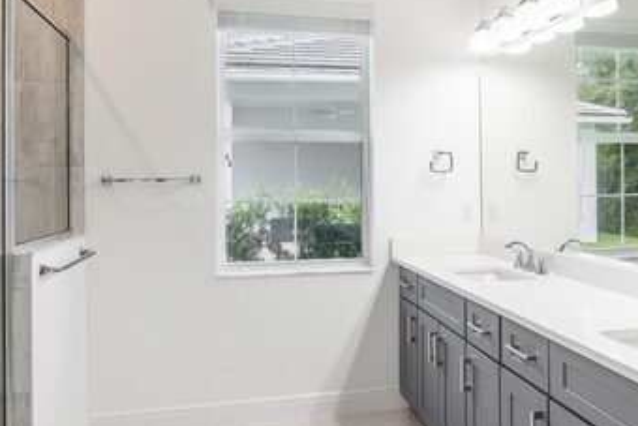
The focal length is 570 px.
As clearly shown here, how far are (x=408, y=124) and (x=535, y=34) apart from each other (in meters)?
0.83

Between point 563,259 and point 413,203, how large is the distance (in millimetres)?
917

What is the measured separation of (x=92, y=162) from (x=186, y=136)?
47cm

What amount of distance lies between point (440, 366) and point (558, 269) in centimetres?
70

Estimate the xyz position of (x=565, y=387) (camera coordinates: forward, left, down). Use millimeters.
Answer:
(1594, -697, 488)

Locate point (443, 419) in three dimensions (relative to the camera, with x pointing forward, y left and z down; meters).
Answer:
(2.54, -0.56, 0.90)

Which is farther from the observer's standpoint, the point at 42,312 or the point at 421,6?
the point at 421,6

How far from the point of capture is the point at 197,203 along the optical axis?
3.00m

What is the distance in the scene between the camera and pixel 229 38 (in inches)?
121

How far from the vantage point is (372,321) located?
3192mm

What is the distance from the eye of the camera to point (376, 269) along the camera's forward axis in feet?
10.4

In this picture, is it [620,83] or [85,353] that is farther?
[85,353]

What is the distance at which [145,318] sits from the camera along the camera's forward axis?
9.85 ft

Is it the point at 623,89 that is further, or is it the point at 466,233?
the point at 466,233

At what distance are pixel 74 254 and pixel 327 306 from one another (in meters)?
1.29

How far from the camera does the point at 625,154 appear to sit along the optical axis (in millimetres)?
2164

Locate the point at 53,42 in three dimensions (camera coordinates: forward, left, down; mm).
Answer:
(2654, 1212, -790)

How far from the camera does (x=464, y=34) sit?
10.4 feet

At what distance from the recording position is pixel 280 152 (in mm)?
3140

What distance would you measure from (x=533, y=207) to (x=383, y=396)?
1331 millimetres

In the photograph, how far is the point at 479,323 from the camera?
2.14m
